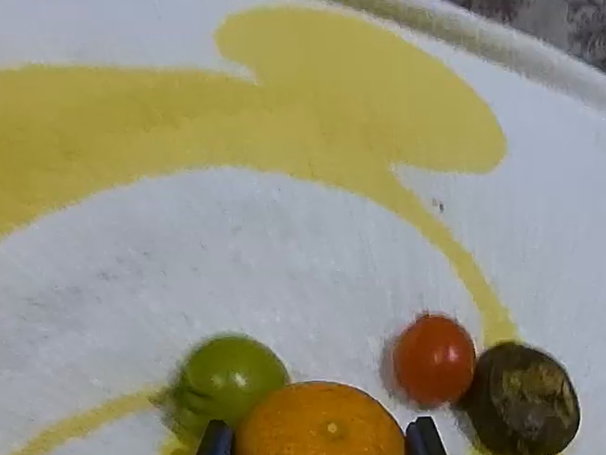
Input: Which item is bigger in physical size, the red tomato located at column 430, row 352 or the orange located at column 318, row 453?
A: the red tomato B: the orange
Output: B
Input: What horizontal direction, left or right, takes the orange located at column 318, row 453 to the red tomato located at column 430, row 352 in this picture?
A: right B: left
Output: A
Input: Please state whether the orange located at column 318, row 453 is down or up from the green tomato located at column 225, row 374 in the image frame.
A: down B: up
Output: A
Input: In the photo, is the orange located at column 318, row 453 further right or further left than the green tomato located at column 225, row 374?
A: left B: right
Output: B
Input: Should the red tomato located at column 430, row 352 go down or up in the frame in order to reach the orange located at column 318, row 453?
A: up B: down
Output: B
